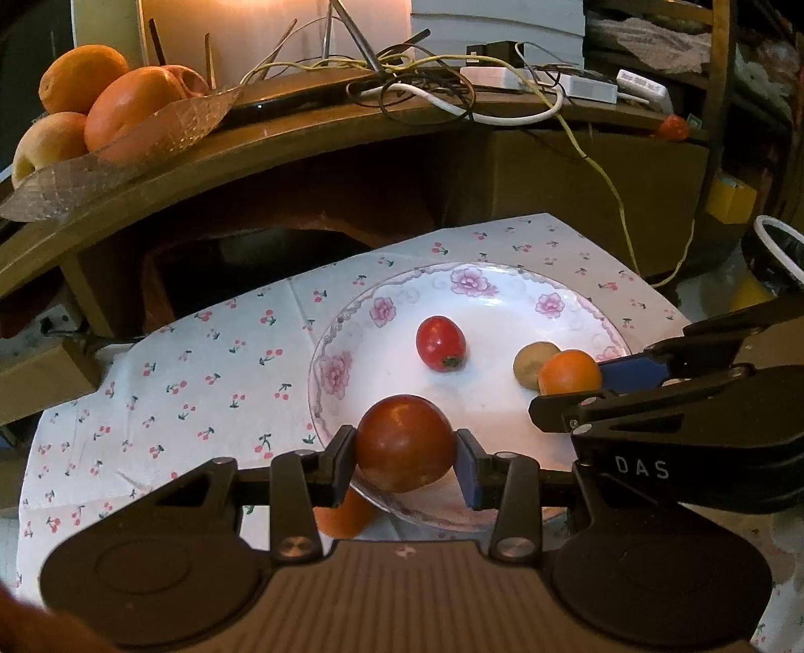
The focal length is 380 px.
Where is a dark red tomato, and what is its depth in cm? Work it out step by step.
Position in the image: (439, 338)
Opposite edges: (441, 316), (441, 371)
Span in the image = 371 - 316 = 55 px
Actual span: about 3.3 cm
Distance from the camera = focal length * actual span / span in the image = 380 * 3.3 / 55 = 22.8 cm
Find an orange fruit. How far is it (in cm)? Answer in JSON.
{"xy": [571, 370], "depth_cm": 17.4}
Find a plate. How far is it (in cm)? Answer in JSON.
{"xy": [367, 359], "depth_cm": 23.1}
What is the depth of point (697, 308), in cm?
66.6
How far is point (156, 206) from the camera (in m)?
0.214
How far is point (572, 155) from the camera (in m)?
0.338
